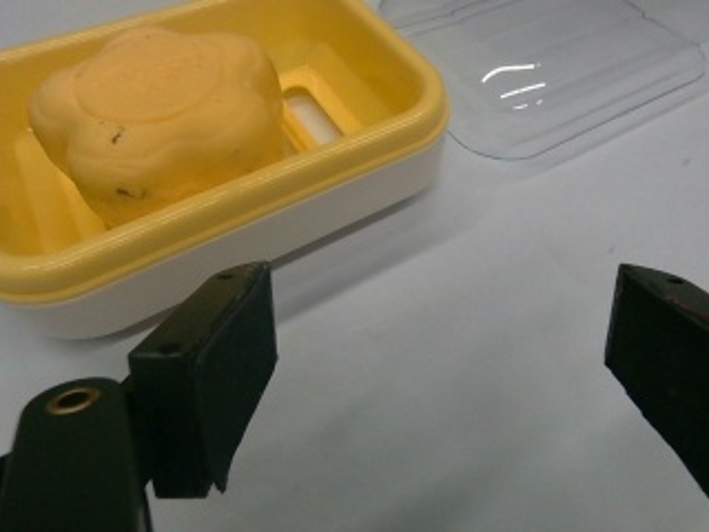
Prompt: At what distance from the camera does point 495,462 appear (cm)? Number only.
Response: 11.4

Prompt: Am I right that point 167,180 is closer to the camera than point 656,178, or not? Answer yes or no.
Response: Yes

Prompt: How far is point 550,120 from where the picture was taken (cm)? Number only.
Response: 18.0

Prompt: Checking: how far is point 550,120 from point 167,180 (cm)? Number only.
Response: 13.9

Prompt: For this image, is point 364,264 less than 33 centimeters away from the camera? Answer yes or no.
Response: Yes

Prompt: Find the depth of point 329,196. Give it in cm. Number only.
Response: 12.9

